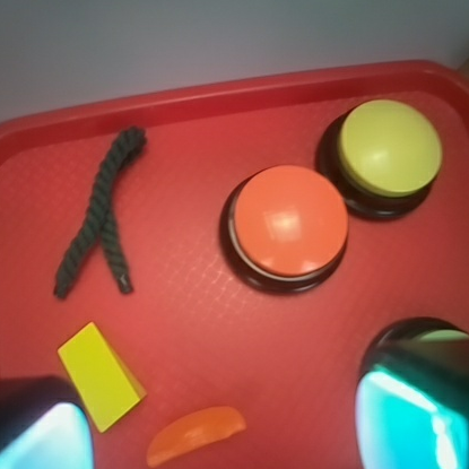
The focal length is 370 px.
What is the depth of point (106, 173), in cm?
24.3
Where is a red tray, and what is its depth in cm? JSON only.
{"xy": [206, 340], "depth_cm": 24.6}
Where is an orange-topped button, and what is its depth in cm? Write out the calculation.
Position in the image: (288, 219)
Opposite edges: (232, 221), (347, 221)
Apparent span = 347 - 232 = 115 px
Real span: about 7.1 cm
Distance = focal length * real span / apparent span = 370 * 7.1 / 115 = 22.8 cm
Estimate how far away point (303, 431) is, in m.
0.238
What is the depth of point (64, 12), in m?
0.193
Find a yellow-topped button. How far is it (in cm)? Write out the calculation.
Position in the image: (389, 144)
Opposite edges: (342, 125), (437, 172)
Apparent span = sqrt((437 - 342)^2 + (172 - 125)^2) = 106 px
Real span: about 7.0 cm
Distance = focal length * real span / apparent span = 370 * 7.0 / 106 = 24.4 cm
